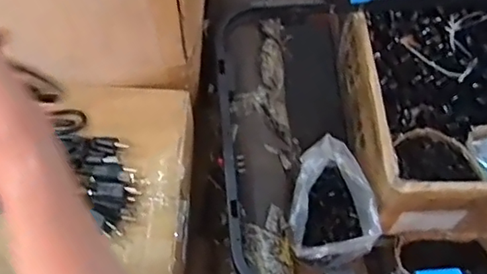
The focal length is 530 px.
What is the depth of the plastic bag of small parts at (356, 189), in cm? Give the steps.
Opposite edges: (330, 134), (330, 266)
True span ≈ 21.1 cm
Span in pixels = 266 - 134 = 132 px
Distance = focal length × true span / span in pixels = 530 × 21.1 / 132 = 84.7 cm
